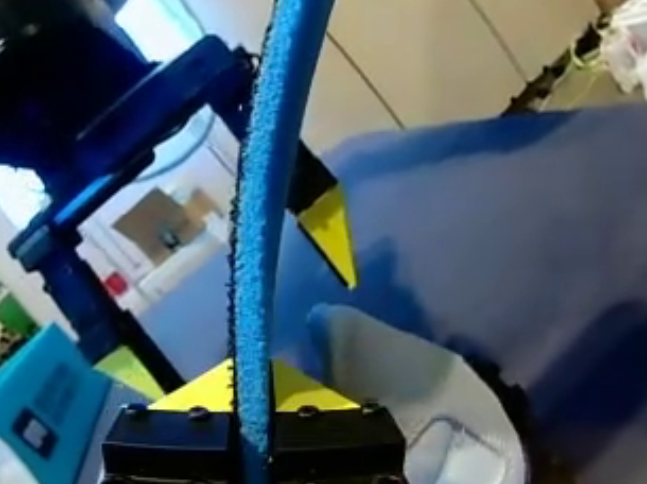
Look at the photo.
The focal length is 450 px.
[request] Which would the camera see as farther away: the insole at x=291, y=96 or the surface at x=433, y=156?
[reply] the surface at x=433, y=156
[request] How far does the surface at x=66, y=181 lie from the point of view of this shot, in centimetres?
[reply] 16.0 cm
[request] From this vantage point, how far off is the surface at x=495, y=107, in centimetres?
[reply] 228.6 cm
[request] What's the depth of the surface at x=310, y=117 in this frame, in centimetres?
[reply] 210.5 cm
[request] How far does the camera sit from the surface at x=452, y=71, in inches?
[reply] 85.7 in
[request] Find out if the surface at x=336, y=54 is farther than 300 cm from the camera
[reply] no
